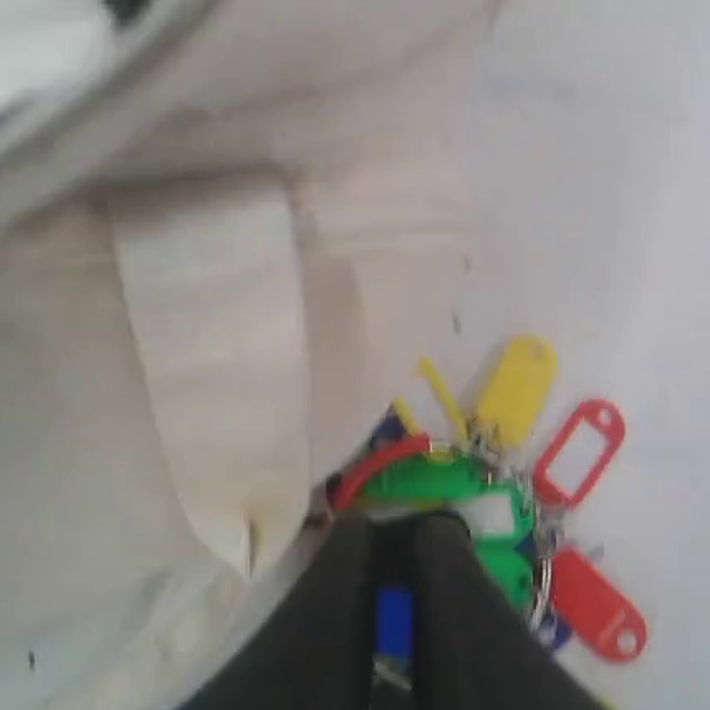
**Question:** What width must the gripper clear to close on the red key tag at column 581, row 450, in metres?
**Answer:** 0.024 m

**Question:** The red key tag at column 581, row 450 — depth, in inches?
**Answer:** 13.3 in

